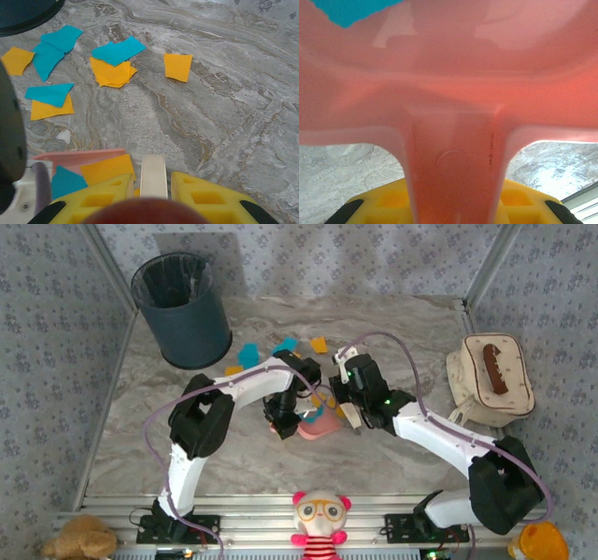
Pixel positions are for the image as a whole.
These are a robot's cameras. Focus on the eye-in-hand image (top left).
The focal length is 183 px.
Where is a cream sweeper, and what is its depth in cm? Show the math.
Position in the image: (154, 173)
Edge pixels: (140, 176), (166, 176)
Size in pixels = 166 - 140 = 26 px
Actual size: about 1.3 cm
Distance = focal length * actual size / size in pixels = 183 * 1.3 / 26 = 9.2 cm
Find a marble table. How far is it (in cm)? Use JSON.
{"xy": [224, 93], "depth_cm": 29.7}
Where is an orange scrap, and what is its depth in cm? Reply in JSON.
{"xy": [108, 169], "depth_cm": 23.3}
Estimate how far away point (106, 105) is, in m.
0.282
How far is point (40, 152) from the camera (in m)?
0.245
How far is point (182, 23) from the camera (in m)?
0.378
